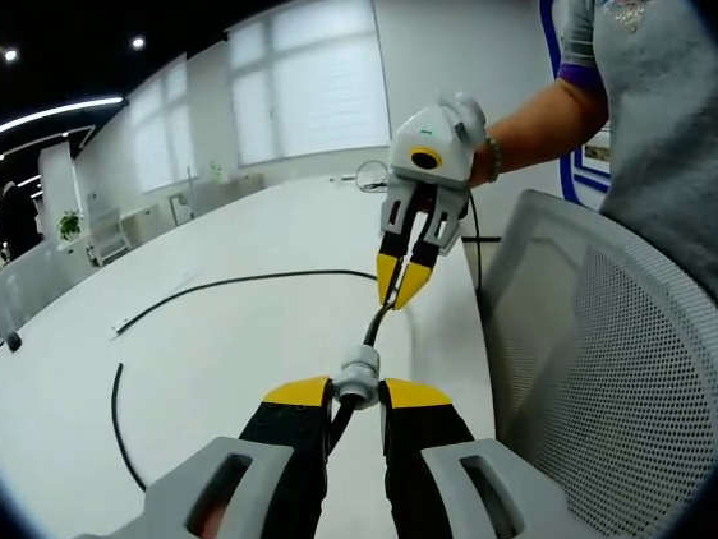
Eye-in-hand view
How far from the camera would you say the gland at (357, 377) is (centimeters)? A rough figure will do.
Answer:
12 cm
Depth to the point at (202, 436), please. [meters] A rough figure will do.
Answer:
0.20 m
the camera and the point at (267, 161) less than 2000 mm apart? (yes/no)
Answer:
No
